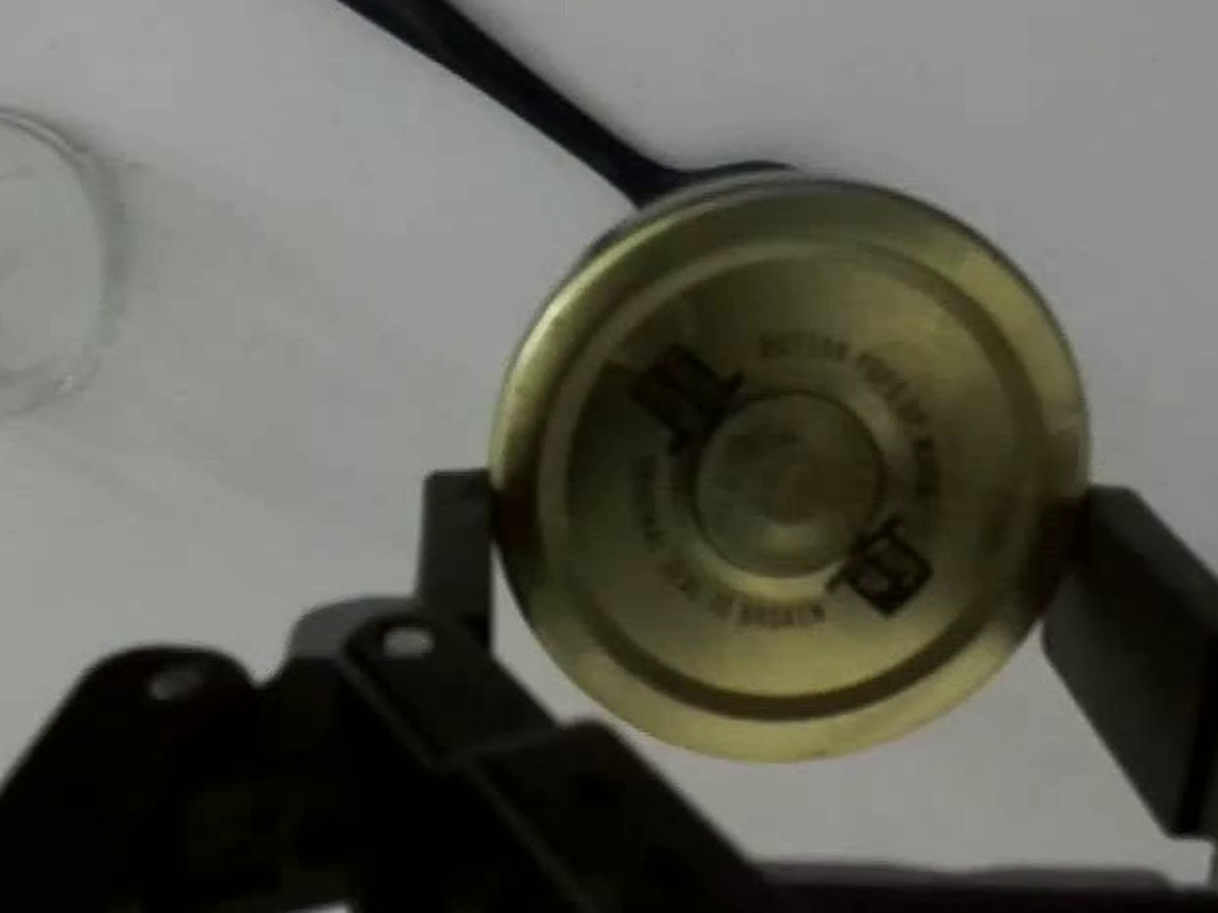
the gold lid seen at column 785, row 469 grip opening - 6.5 centimetres
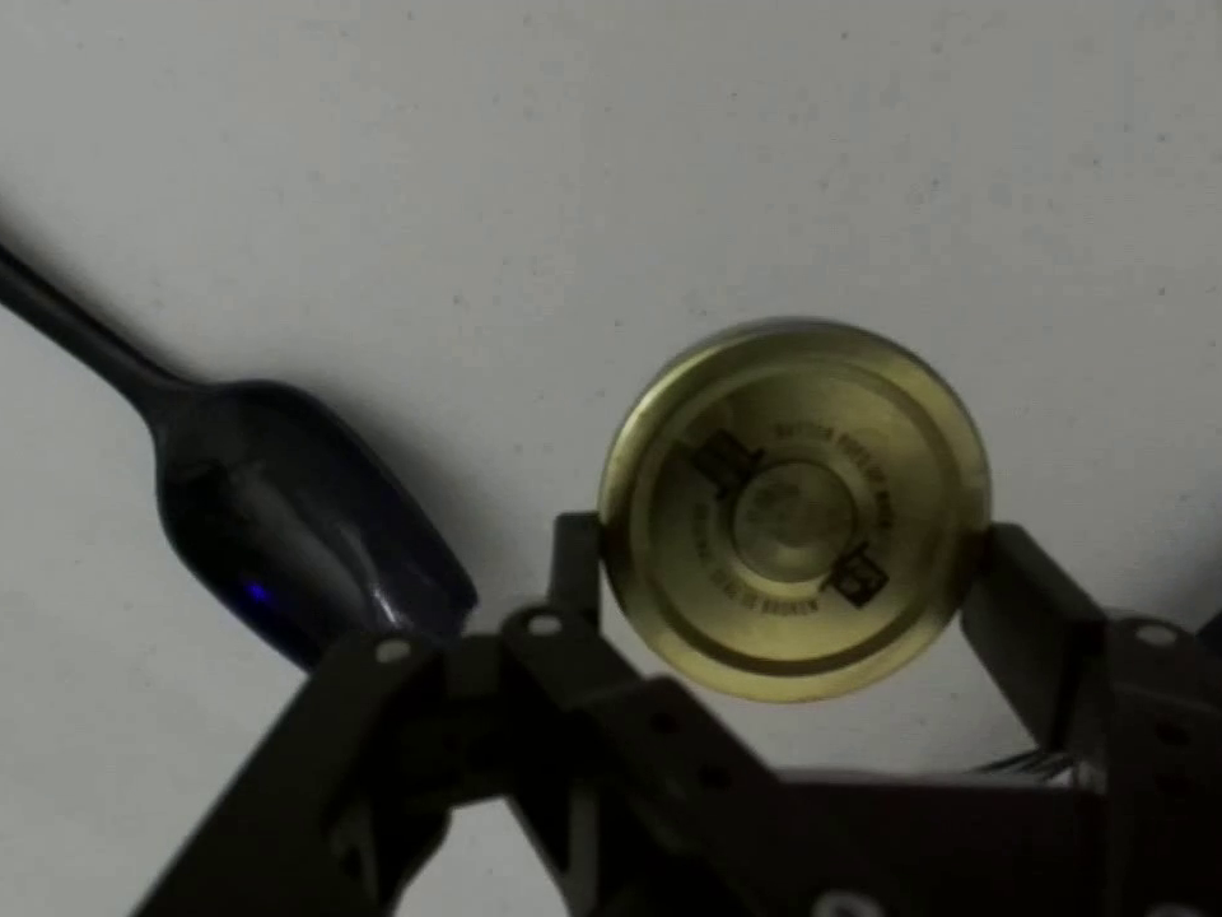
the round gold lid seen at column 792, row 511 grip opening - 6.5 centimetres
